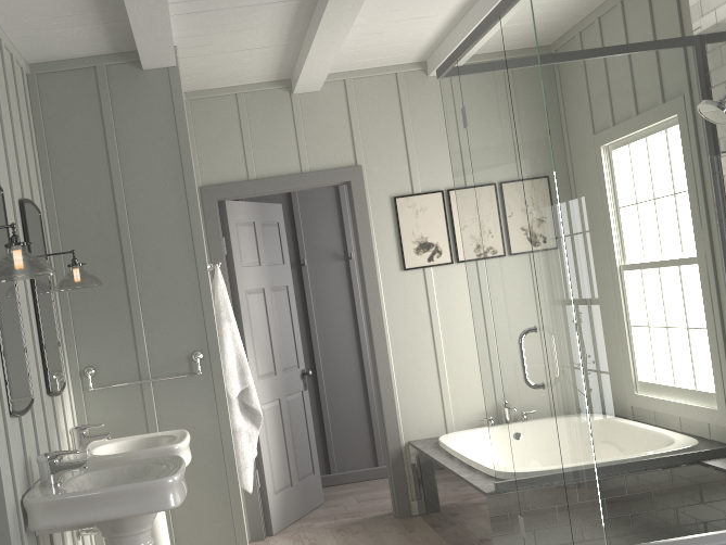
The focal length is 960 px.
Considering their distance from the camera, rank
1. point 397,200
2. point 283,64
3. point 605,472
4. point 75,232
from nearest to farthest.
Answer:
point 605,472, point 75,232, point 283,64, point 397,200

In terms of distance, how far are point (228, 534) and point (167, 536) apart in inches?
25.2

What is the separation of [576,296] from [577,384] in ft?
0.96

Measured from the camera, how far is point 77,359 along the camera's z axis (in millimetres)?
4674

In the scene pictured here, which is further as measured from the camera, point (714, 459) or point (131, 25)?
point (131, 25)

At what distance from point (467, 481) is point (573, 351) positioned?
5.31ft

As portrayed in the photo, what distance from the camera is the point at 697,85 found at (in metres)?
3.25

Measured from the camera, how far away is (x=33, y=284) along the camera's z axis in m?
3.95

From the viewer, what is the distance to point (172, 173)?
4801 mm

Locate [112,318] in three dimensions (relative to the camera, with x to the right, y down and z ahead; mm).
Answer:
(-1259, 230, 4725)

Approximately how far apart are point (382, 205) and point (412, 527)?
196 centimetres

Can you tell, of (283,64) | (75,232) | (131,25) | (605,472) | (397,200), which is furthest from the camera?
(397,200)

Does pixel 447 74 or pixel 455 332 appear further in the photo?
pixel 455 332

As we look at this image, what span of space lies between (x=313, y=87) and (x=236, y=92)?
48 cm

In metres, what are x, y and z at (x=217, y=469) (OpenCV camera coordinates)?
(-0.74, 1.00, 4.78)

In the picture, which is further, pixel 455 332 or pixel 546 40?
pixel 455 332

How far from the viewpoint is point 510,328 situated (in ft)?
12.6

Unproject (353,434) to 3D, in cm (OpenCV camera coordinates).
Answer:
(-8, 123, 724)

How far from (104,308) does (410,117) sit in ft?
7.77

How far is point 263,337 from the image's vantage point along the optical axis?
240 inches

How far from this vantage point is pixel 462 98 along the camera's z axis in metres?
4.05

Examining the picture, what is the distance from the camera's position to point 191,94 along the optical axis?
19.1ft

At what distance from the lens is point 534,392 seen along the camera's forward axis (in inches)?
143
